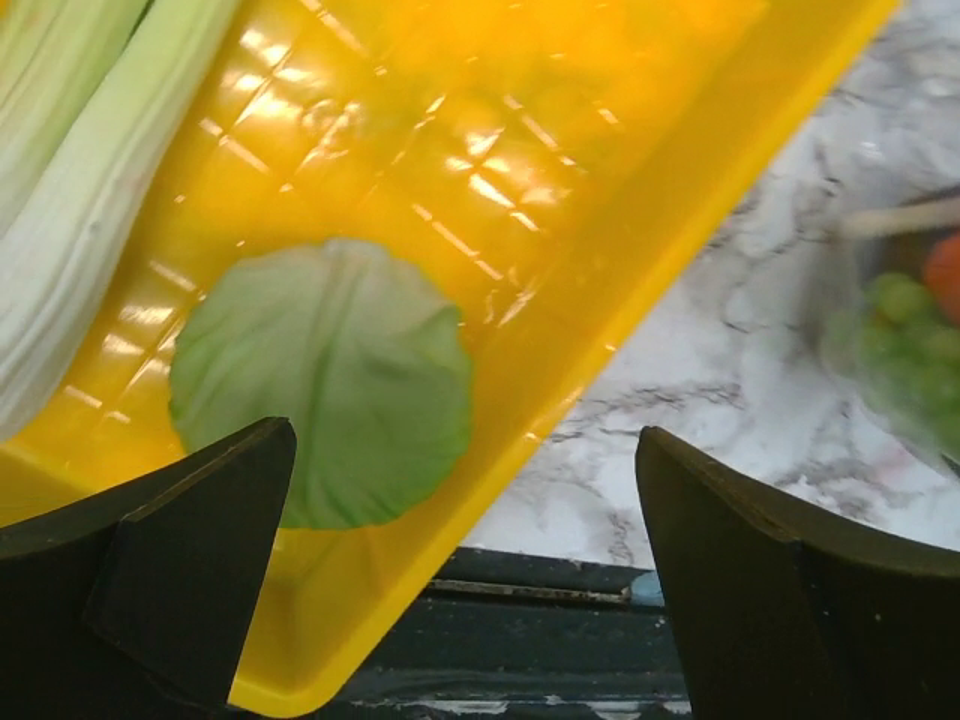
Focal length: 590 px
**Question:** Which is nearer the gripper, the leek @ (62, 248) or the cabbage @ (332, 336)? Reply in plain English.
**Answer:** The cabbage sits closer.

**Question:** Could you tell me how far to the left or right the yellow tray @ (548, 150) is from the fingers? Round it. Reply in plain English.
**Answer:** About 3 cm to the right, I think.

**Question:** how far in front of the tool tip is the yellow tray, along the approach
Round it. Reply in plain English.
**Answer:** The yellow tray: 15 cm.

